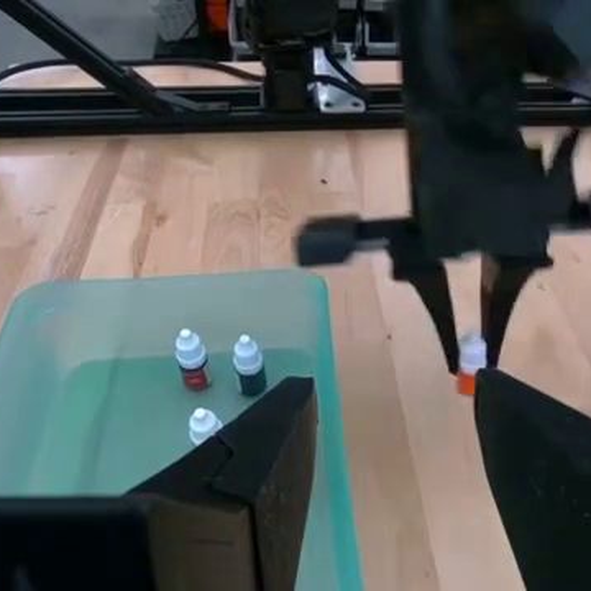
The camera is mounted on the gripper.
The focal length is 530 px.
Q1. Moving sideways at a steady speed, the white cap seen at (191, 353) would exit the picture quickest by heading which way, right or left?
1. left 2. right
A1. 1. left

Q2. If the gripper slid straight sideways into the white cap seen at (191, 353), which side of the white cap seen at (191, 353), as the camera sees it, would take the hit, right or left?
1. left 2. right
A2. 2. right

